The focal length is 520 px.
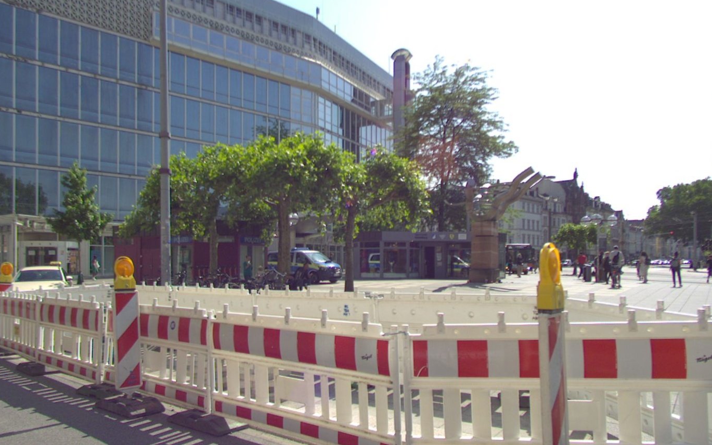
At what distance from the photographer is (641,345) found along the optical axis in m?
3.49

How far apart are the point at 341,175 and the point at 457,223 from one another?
3530 cm

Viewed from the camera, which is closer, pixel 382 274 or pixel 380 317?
pixel 380 317

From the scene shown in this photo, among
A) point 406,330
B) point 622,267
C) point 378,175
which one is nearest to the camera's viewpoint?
point 406,330

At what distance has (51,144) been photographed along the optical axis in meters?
42.3

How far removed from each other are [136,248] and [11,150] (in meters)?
22.1

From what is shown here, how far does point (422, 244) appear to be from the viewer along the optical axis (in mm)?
36341

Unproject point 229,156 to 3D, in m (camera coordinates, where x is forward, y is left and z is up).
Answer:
(17.99, 4.43, 2.24)

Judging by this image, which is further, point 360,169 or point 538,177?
point 538,177

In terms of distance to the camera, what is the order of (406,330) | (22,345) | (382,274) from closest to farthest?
(406,330), (22,345), (382,274)

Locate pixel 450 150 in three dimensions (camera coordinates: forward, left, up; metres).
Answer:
(53.47, -9.41, 6.93)

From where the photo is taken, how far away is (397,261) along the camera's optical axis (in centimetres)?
3879

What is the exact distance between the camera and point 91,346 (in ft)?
32.0

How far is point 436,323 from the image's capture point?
6180 millimetres

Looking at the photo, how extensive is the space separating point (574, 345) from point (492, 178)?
48929mm

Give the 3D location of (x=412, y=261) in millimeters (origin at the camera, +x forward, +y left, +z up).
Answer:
(36311, -3916, -2622)

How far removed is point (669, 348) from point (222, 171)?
14.5 metres

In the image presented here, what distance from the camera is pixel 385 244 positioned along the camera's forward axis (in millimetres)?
34532

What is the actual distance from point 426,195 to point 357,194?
280cm

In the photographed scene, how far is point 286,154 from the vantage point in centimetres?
1626

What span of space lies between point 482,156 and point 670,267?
30278mm

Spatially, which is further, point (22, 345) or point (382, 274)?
point (382, 274)

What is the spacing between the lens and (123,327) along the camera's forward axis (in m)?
5.43
